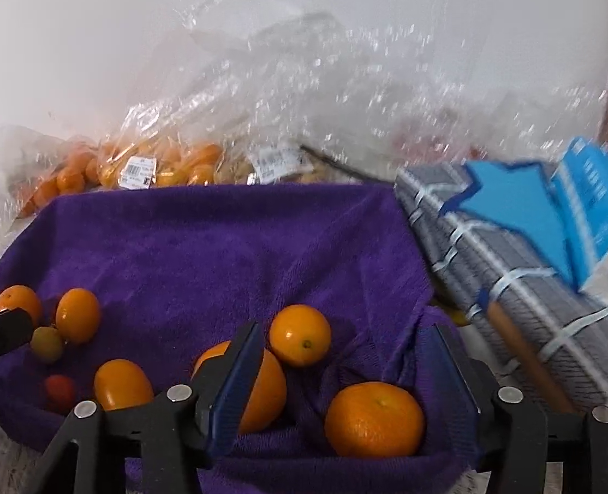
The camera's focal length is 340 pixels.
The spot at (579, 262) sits 6.6 in from the camera.
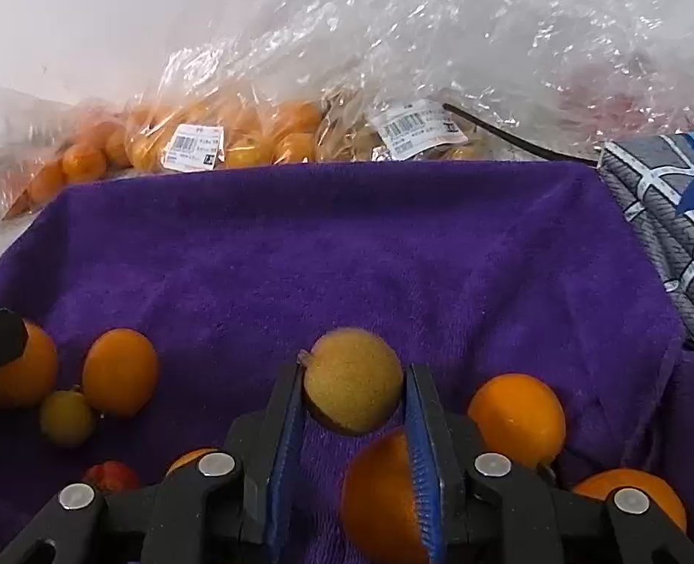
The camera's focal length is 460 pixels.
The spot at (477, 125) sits 10.3 in from the camera.
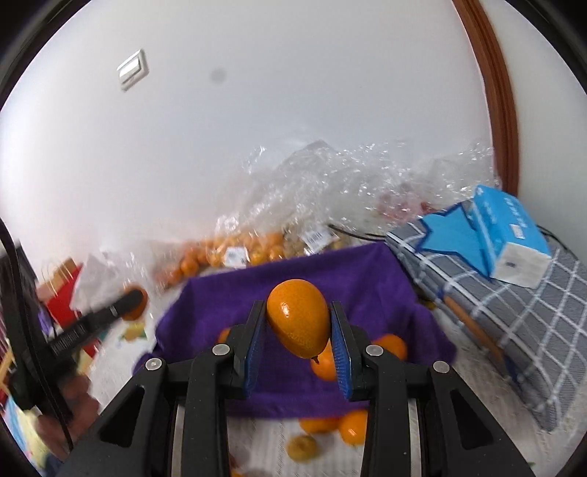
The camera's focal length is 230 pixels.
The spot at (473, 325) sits 6.4 in from the camera.
